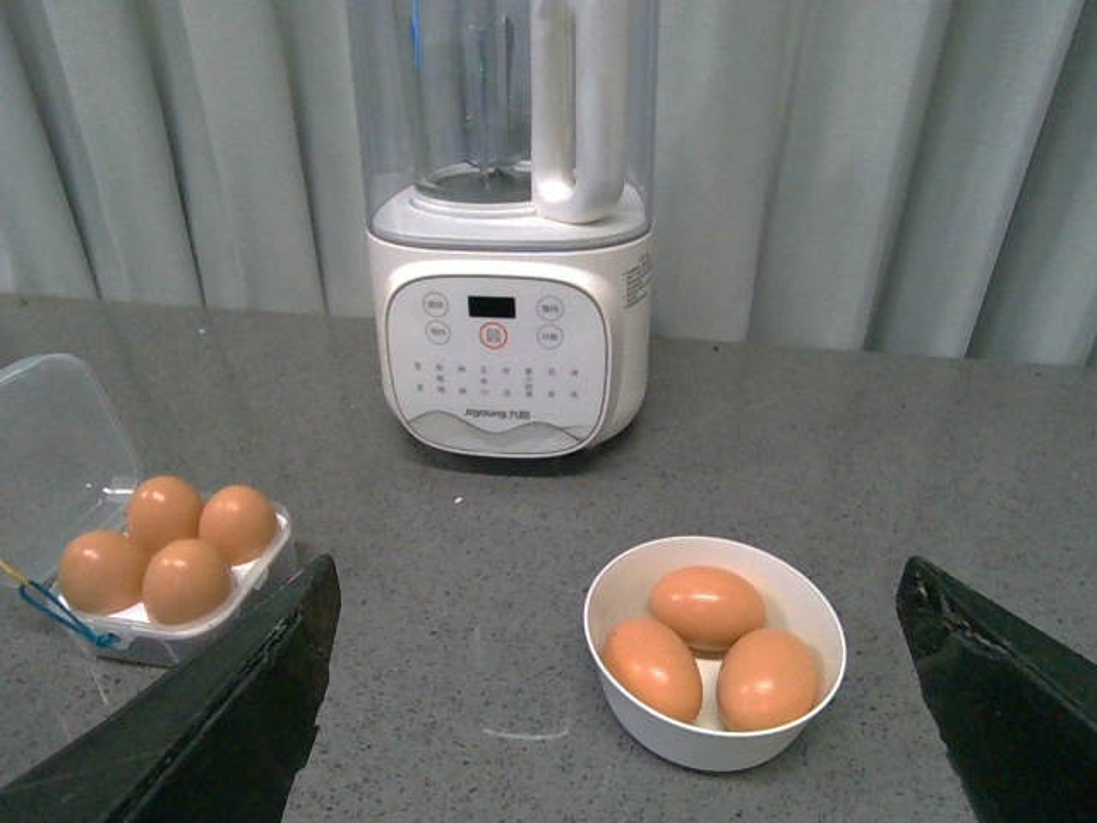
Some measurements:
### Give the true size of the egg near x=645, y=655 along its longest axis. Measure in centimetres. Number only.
5.4

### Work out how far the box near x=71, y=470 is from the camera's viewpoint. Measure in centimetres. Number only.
39.5

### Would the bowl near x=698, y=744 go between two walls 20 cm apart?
yes

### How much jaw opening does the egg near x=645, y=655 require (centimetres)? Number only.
3.4

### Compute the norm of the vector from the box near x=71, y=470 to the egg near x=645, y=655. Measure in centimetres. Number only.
34.3

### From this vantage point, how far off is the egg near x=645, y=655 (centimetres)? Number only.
31.3

